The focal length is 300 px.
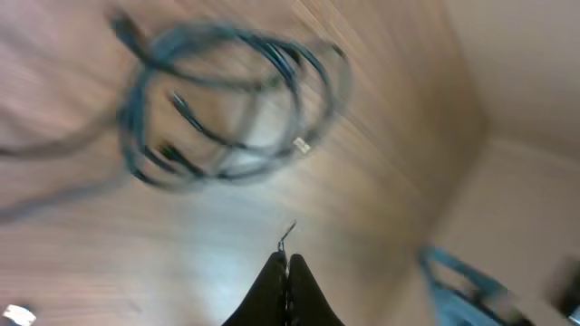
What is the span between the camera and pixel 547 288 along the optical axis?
66.6cm

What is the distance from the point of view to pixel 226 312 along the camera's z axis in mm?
417

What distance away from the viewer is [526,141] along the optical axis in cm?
73.5

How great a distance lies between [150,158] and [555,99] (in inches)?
26.70

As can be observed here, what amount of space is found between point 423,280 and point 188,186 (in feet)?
2.566

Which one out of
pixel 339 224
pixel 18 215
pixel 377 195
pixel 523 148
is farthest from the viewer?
pixel 523 148

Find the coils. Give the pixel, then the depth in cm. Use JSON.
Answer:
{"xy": [227, 110], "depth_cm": 30.4}

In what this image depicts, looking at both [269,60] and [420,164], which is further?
[420,164]

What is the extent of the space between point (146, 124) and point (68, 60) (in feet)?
0.236

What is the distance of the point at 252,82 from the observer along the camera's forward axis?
12.22 inches

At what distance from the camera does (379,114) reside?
1.520ft

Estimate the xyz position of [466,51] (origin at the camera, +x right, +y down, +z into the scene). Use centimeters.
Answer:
(32.5, -20.9, 53.9)

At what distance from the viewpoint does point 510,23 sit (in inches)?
16.80

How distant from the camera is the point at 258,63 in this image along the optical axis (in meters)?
0.307

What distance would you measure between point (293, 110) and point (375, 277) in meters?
0.505

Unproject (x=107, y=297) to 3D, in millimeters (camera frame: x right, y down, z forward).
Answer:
(-189, 138, 300)

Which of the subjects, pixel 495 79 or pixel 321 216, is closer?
pixel 321 216

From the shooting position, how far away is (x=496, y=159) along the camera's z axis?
80.0 cm
